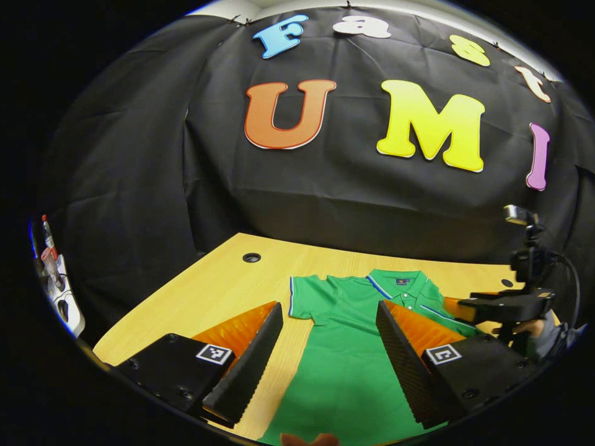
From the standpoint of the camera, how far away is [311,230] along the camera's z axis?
635 millimetres

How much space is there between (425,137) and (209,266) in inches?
28.26

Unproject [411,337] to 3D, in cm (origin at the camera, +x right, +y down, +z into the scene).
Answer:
(6.0, 7.4, 8.0)

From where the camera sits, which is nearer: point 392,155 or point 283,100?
point 392,155

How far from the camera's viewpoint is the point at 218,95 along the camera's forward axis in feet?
1.838

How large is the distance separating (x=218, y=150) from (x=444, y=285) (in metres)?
0.850

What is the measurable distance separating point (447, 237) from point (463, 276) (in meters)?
0.151

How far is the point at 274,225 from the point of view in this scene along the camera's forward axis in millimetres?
676

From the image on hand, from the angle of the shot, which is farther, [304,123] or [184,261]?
[184,261]

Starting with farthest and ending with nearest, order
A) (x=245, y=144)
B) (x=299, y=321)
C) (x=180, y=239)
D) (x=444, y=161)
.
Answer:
(x=180, y=239)
(x=245, y=144)
(x=444, y=161)
(x=299, y=321)

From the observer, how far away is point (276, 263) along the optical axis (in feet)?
1.726

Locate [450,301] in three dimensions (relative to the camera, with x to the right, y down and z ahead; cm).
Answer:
(22.7, 13.8, 21.2)

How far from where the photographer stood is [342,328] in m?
0.298

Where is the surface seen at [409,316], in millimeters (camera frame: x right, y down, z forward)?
(73, 73, 105)

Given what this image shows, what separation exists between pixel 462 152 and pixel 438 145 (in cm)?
7.9

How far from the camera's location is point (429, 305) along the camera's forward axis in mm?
317

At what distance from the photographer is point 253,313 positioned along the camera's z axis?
0.422ft

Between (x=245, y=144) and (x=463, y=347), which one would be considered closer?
(x=463, y=347)

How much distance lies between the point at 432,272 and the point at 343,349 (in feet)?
1.240

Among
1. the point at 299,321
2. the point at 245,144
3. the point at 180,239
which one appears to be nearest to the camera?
the point at 299,321

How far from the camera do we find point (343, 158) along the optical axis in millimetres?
528

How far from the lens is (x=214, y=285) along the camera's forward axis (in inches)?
16.29

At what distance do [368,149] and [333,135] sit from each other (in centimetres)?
11.4
